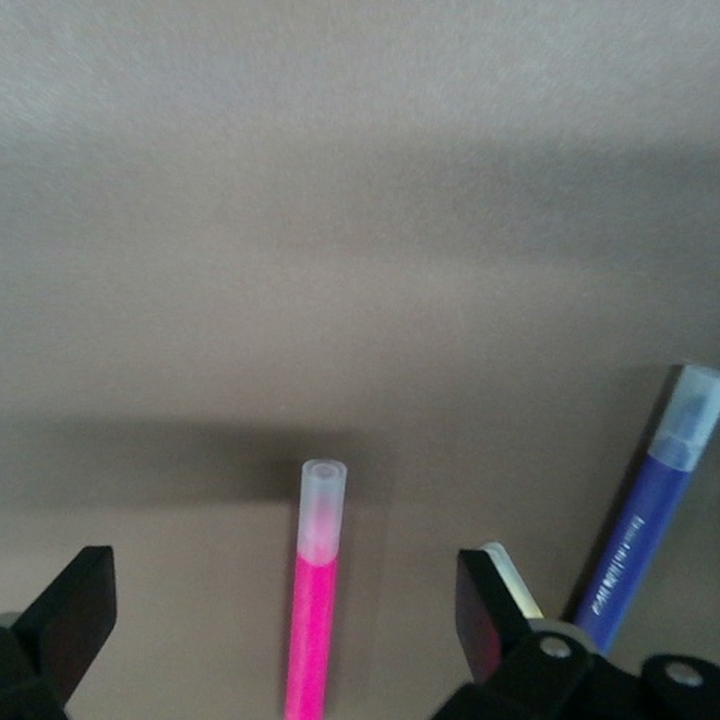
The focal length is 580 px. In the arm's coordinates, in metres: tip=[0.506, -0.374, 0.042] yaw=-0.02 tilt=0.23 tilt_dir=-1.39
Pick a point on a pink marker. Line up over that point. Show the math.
Pink marker: at (323, 476)
Going straight down, the gripper lands at: (287, 495)
Gap right in the image ≈ 0.013 m
Gap up in the image ≈ 0.008 m
Image right, in the arm's axes = (cos(yaw), sin(yaw)) = (cos(-0.02), sin(-0.02)) = (1.000, -0.020)
Image up, in the arm's axes = (-sin(yaw), cos(yaw)) = (0.020, 1.000)
Move = gap right × image right + gap up × image up = 0.013 × (1.000, -0.020) + 0.008 × (0.020, 1.000) = (0.013, 0.008) m
New position = tip + move = (0.506, -0.374) + (0.013, 0.008) = (0.519, -0.366) m
Length of the move = √(0.013² + 0.008²) = 0.015 m
Lined up before moving (within 0.02 m)? 0.015 < 0.02, so yes
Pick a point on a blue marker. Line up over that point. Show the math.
Blue marker: at (702, 389)
Going straight down, the gripper lands at: (287, 495)
Gap right in the image ≈ 0.145 m
Gap up in the image ≈ 0.038 m
Image right, in the arm's axes = (cos(yaw), sin(yaw)) = (cos(-0.02), sin(-0.02)) = (1.000, -0.020)
Image up, in the arm's axes = (-sin(yaw), cos(yaw)) = (0.020, 1.000)
Move = gap right × image right + gap up × image up = 0.145 × (1.000, -0.020) + 0.038 × (0.020, 1.000) = (0.146, 0.035) m
New position = tip + move = (0.506, -0.374) + (0.146, 0.035) = (0.652, -0.339) m
Length of the move = √(0.146² + 0.035²) = 0.150 m
Lined up before moving (within 0.02 m)? 0.150 ≥ 0.02, so no
